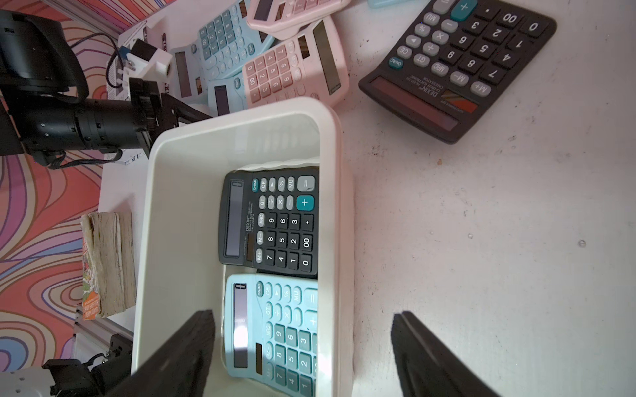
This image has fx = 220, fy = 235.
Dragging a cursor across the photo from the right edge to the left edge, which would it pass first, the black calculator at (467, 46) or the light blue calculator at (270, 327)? the black calculator
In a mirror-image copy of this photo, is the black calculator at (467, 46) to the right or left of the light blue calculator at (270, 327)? left
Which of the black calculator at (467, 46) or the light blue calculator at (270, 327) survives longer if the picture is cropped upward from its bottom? the black calculator
